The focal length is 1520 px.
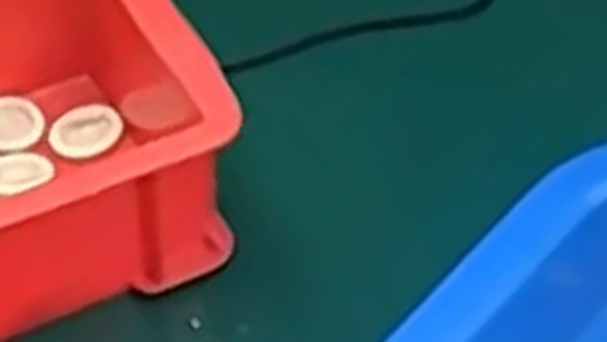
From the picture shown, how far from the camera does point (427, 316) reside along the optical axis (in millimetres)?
349

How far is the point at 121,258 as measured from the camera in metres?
0.385

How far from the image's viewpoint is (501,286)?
0.359 m

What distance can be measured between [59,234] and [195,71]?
0.052 metres

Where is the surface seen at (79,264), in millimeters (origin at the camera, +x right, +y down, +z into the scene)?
(-56, 23, 379)

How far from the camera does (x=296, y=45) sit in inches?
18.21

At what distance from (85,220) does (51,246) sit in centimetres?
1.0

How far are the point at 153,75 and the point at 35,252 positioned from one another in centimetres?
9.4

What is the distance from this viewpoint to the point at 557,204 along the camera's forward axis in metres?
0.373

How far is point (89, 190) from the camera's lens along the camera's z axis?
353 mm

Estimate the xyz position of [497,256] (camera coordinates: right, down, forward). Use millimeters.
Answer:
(46, 20, 362)

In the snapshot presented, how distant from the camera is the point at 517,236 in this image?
367mm

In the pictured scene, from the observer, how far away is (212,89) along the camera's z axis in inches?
14.49

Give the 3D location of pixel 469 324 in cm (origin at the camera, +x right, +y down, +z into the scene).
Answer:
(3.8, 3.5, 34.9)

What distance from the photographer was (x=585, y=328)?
384mm
